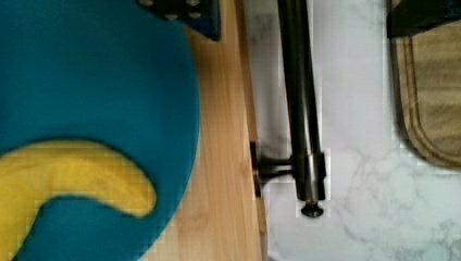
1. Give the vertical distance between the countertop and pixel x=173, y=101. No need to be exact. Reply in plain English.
It's 146 mm up.
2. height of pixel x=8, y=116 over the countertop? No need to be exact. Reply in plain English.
It's 136 mm up.
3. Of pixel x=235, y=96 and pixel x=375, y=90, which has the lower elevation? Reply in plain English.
Pixel x=375, y=90 is lower.
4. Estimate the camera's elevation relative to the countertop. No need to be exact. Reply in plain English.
The camera is at 340 mm.
